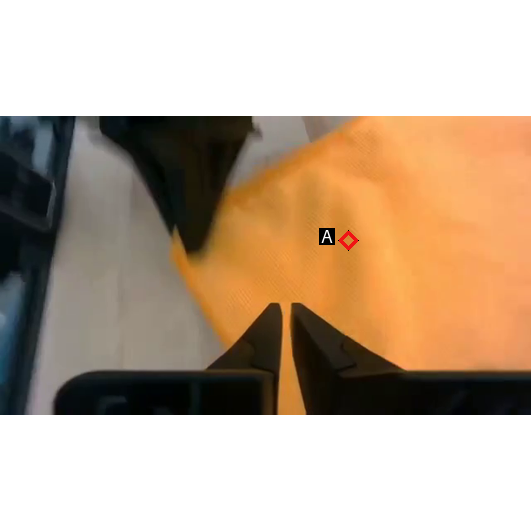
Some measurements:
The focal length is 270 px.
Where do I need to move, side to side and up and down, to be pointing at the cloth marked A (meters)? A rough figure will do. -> The move is 0.04 m to the right and 0.02 m up.
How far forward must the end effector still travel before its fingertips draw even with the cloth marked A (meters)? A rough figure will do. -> The cloth marked A is 0.05 m ahead.
